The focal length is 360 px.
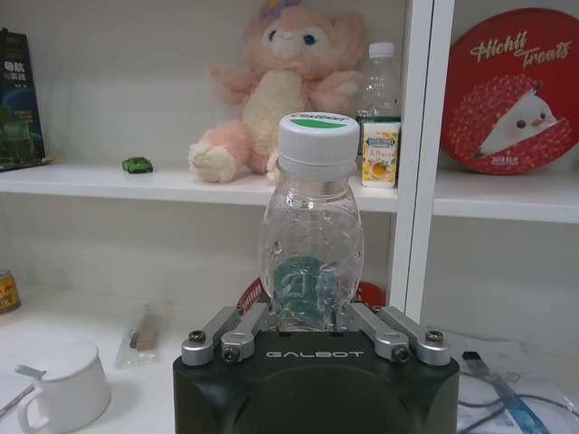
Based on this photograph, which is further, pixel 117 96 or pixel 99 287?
pixel 99 287

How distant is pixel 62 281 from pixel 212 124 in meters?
0.622

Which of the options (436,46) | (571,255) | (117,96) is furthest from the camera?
(117,96)

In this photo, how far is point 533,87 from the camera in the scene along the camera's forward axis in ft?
1.561

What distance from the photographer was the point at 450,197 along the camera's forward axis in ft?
1.330

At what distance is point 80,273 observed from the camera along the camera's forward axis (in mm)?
912

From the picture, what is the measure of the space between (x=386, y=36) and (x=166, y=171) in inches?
16.90

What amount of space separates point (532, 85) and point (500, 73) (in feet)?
0.143

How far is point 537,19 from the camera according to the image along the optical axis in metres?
0.455

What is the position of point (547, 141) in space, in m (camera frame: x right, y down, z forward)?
(0.367, -0.109, 0.489)

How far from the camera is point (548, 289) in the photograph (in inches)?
24.61

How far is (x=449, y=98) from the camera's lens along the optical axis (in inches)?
20.03

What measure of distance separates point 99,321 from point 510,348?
2.771ft

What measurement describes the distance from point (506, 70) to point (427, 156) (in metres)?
0.219

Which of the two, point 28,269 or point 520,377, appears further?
point 28,269

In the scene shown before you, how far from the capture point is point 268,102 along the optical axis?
52.3 centimetres

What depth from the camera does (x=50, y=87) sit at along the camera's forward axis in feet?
2.519

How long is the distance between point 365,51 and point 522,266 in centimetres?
46.3

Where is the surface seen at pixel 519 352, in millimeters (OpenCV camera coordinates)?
(425, 241, 635)

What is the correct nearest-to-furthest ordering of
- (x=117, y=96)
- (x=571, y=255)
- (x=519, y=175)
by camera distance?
(x=519, y=175) < (x=571, y=255) < (x=117, y=96)

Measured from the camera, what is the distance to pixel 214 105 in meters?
0.683

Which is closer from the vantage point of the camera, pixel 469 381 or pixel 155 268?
pixel 469 381

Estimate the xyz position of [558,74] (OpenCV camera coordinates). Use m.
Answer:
(0.363, -0.192, 0.465)
